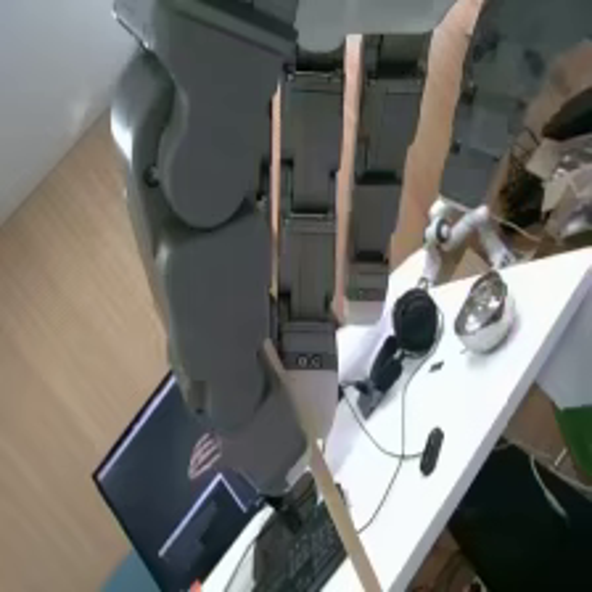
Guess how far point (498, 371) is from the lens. roughly 589 mm
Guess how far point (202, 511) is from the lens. roughly 836 mm
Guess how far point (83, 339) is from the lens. roughly 2383 mm
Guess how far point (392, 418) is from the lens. roughly 772 mm
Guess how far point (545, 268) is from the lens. roughly 665 mm
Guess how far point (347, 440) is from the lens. roughly 890 mm
